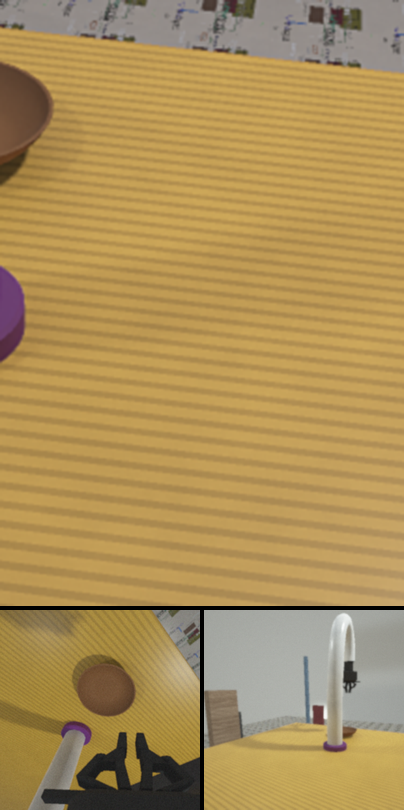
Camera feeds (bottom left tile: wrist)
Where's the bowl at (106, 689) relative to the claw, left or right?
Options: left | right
left
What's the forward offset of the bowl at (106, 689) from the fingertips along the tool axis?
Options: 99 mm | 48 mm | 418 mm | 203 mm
203 mm
